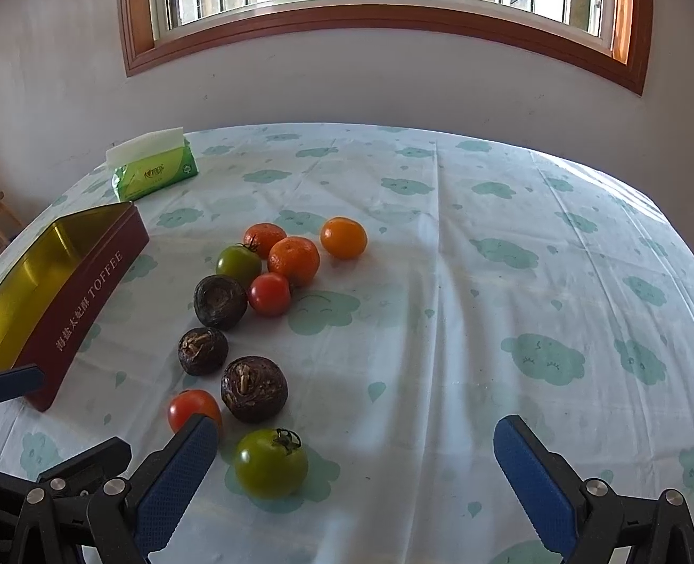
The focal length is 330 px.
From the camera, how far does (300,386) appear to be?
0.643ft

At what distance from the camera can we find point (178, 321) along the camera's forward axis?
0.238 m

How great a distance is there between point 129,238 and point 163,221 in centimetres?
7.2

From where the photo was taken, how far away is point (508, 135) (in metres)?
0.718

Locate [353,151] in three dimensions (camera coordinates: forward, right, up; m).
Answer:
(0.486, 0.009, 0.205)

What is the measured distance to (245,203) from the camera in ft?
1.222

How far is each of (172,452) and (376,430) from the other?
12.3cm

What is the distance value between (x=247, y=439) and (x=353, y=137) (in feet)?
1.736

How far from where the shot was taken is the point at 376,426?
174 mm

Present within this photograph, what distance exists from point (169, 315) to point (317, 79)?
0.762 m

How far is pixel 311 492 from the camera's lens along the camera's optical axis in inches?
5.75

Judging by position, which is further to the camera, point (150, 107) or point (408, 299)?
point (150, 107)

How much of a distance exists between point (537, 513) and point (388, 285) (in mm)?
208

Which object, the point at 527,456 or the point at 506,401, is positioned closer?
the point at 527,456

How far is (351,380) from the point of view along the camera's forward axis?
0.197 meters

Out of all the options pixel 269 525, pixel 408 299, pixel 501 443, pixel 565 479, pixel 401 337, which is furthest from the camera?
pixel 408 299

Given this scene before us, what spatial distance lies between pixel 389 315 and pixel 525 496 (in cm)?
17.1

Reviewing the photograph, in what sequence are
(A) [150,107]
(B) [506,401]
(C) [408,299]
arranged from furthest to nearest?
(A) [150,107], (C) [408,299], (B) [506,401]

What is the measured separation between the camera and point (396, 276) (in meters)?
0.269

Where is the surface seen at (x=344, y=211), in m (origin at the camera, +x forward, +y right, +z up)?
(0.347, -0.002, 0.076)

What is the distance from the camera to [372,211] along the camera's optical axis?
346 millimetres

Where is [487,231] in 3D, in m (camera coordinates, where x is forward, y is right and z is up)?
(0.321, 0.147, 0.056)

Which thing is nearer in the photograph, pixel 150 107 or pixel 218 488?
pixel 218 488
